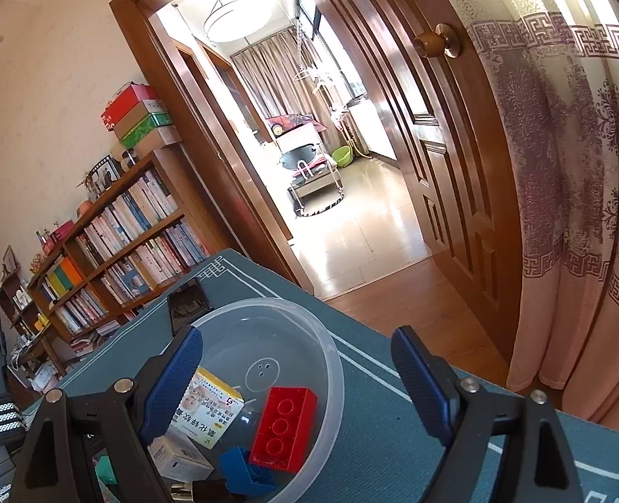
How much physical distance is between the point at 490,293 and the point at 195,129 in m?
1.29

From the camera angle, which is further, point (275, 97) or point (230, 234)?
point (275, 97)

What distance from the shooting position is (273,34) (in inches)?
142.00

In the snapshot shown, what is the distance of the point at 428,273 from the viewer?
1.33 meters

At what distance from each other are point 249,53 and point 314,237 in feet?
12.41

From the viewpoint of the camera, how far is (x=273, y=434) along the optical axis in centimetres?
15.8

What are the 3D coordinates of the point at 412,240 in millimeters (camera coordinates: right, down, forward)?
(667, -73, 1689)

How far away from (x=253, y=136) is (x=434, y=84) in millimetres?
2386

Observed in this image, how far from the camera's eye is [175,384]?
7.9cm

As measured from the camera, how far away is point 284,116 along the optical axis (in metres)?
4.31

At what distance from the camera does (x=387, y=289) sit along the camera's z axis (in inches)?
55.10

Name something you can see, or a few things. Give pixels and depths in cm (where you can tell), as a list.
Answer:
- red brick (285, 426): 16.2 cm
- curtain (589, 217)

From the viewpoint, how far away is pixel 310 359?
0.21m

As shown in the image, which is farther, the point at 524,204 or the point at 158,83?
the point at 158,83

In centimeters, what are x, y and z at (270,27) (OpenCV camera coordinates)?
(-57.6, -367.7, 333.7)

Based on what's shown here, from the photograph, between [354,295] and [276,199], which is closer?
[354,295]

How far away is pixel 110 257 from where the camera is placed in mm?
1135

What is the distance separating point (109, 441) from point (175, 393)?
0.120 feet
